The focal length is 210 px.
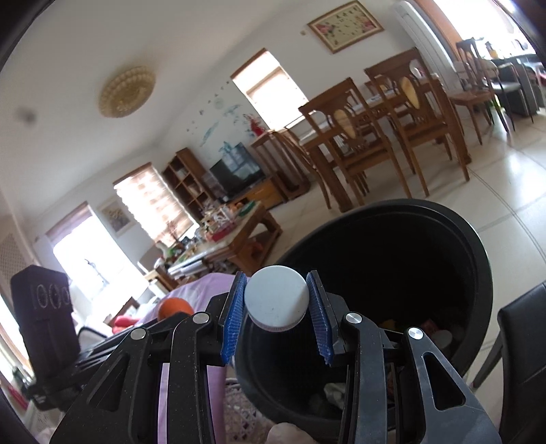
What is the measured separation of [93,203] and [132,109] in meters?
2.085

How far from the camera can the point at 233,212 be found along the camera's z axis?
2313 millimetres

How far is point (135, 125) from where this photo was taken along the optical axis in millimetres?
2941

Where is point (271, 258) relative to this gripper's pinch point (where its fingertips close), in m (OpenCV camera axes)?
(-0.013, 0.266, 2.021)

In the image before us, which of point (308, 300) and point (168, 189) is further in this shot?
point (168, 189)

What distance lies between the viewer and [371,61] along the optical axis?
217.1cm

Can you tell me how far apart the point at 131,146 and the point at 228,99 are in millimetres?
2254

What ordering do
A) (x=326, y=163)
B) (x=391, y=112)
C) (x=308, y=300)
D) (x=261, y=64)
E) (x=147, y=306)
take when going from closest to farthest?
1. (x=308, y=300)
2. (x=391, y=112)
3. (x=326, y=163)
4. (x=147, y=306)
5. (x=261, y=64)

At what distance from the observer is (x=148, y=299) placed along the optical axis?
3.217 metres

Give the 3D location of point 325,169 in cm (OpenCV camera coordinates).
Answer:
(48.0, -52.8, 182.1)

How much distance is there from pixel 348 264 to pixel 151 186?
187.30 inches

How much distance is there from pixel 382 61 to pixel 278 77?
256.9 centimetres

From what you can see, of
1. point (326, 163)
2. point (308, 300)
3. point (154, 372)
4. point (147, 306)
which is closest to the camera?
point (154, 372)

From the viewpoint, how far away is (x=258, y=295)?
0.112m

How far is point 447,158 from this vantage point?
1431 millimetres

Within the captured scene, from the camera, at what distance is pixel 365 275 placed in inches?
11.17

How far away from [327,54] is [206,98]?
236.3 cm

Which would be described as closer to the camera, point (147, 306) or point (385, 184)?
point (385, 184)

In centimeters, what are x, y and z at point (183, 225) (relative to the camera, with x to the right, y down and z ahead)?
(-195.9, -6.1, 434.2)

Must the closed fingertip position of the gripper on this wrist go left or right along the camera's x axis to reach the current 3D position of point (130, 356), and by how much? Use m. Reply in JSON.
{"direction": "left", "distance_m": 0.053}

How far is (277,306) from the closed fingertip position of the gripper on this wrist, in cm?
2.3

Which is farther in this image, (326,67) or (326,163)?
(326,67)

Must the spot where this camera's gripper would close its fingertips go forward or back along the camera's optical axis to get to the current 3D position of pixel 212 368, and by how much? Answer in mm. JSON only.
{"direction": "forward", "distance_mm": 78}

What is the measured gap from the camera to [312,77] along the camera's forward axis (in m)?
2.659

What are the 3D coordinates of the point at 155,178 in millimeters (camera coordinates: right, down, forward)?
(-2647, -1123, 4175)

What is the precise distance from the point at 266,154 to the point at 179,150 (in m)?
2.257

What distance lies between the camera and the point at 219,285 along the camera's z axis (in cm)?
41.7
